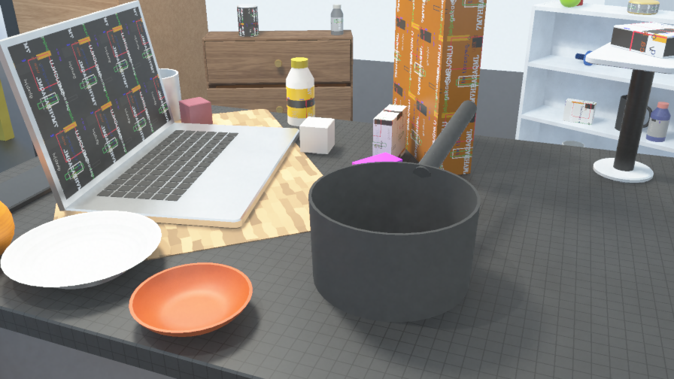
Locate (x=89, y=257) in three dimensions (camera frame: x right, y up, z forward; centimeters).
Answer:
(-27.3, -7.5, 66.2)

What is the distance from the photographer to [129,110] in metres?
0.922

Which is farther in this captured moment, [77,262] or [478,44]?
[478,44]

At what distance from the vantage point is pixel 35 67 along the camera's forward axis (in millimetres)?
725

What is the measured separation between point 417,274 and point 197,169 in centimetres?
43.7

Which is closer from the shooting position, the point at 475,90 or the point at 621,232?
the point at 621,232

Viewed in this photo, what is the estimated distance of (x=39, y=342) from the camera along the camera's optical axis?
1.877 metres

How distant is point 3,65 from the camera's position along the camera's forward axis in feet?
2.242

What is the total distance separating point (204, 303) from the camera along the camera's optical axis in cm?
58.5

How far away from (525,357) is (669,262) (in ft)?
0.830

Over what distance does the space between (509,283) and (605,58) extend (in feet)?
1.127

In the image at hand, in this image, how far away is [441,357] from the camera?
1.699 ft

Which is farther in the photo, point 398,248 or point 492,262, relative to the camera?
point 492,262

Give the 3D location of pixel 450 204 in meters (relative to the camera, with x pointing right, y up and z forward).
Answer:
(0.124, -0.016, 0.652)

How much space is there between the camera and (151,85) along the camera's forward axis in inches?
39.19

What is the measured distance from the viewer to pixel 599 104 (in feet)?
6.796

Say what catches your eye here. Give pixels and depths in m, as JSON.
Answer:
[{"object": "laptop", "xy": [131, 128], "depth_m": 0.922}, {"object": "block", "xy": [195, 111], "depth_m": 1.061}, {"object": "box", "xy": [645, 39], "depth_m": 0.776}, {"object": "plate", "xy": [81, 250], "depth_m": 0.677}]

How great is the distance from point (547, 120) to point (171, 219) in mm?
1630
